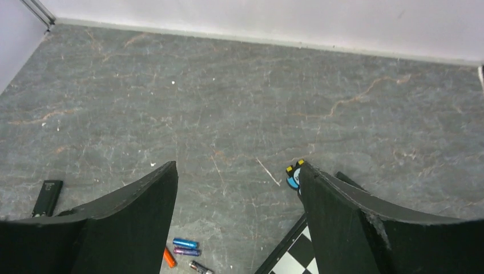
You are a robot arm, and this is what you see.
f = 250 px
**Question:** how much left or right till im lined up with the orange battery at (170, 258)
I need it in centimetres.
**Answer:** left by 11.6

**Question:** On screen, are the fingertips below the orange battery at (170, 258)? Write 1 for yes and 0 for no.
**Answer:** 0

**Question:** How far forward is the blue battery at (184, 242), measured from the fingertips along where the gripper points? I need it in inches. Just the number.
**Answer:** 1.7

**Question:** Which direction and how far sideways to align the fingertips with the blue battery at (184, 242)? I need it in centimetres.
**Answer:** left by 9.5

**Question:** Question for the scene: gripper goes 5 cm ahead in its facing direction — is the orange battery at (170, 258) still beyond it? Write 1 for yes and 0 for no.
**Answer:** 0

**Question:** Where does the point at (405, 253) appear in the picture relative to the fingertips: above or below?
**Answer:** below

